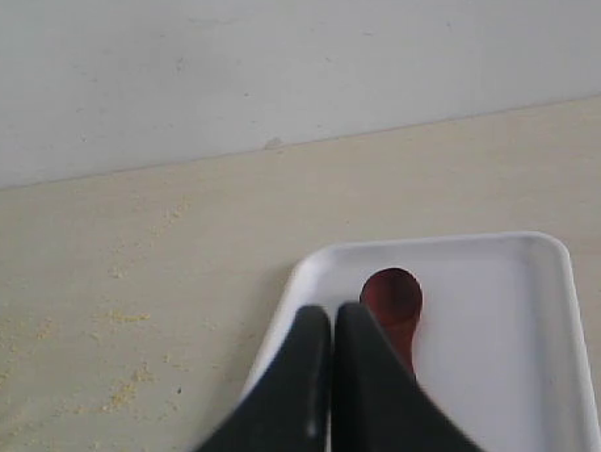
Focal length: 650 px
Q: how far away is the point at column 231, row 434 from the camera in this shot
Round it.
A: around 8cm
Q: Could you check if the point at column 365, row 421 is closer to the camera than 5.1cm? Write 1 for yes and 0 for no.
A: 0
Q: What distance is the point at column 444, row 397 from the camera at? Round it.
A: around 37cm
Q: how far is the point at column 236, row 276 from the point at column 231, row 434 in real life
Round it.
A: around 45cm
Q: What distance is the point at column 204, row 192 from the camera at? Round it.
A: around 66cm
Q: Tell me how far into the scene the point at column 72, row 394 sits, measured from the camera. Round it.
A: around 46cm
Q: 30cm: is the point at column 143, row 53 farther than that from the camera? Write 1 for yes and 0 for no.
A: 1
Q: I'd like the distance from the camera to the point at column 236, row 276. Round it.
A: around 52cm
